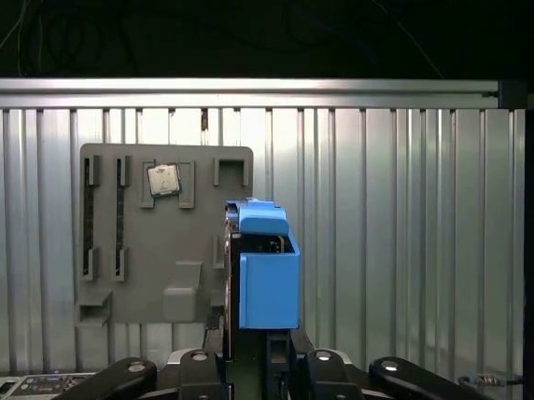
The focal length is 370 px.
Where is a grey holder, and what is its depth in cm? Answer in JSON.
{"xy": [148, 258], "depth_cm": 44.9}
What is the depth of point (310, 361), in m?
0.106
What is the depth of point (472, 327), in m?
0.478
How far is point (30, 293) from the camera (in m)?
0.449
